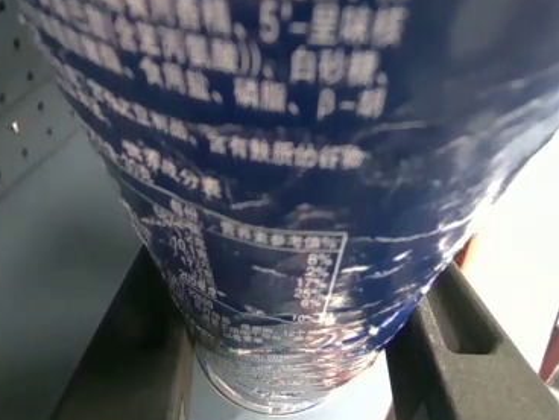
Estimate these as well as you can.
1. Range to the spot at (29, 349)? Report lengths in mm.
271mm
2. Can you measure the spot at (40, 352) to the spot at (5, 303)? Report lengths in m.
0.040m
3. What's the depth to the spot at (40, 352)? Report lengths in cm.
27.0cm
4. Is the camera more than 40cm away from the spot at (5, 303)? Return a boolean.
false
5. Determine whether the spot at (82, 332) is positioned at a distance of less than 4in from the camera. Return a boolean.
false
